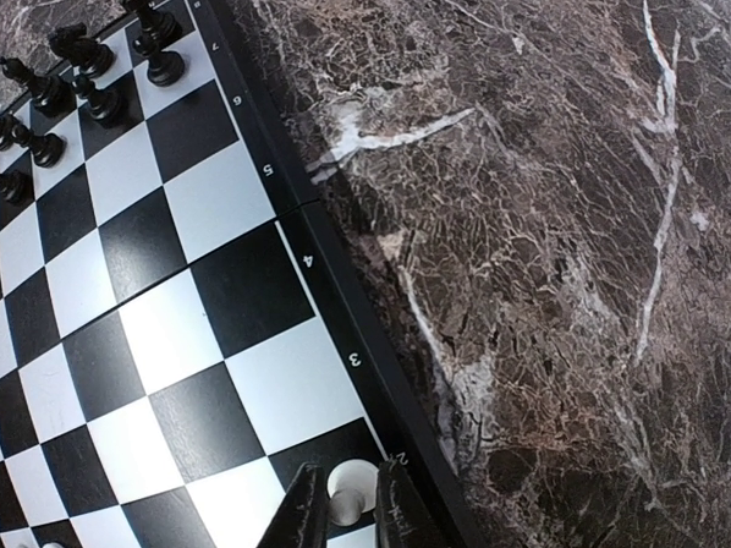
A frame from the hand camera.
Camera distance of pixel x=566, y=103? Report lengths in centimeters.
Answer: It's roughly 13.9 centimeters from the lens.
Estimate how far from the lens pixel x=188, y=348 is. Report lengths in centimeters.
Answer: Estimated at 12.2 centimeters.
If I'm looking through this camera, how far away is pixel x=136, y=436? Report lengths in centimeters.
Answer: Estimated at 11.8 centimeters.
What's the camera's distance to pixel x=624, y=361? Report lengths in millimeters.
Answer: 123 millimeters, roughly.
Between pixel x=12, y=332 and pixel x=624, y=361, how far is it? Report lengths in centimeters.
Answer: Roughly 23.5 centimeters in a straight line.
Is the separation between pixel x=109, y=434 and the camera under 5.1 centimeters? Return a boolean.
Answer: False
